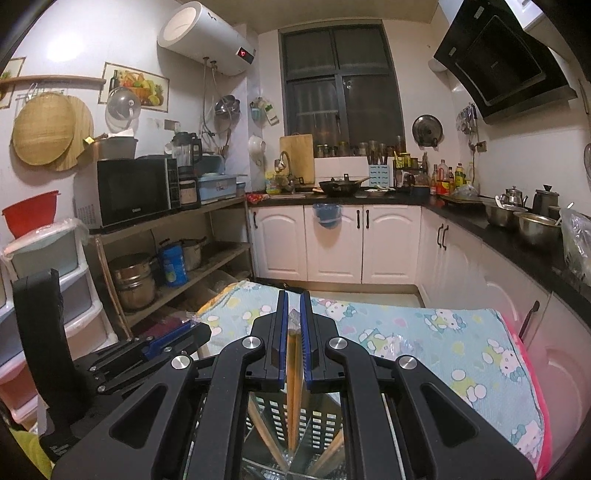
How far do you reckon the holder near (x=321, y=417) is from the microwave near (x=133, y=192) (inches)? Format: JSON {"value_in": 39.0}
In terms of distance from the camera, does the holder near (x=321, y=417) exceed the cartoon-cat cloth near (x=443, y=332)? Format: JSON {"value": false}
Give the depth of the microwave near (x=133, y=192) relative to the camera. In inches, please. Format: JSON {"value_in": 30.0}
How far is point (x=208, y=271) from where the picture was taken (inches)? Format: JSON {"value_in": 49.0}
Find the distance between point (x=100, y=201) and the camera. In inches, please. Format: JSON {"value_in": 23.7}
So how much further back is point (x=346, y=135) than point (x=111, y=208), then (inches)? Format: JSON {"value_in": 50.5}
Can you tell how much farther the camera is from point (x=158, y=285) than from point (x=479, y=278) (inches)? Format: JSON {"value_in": 16.3}
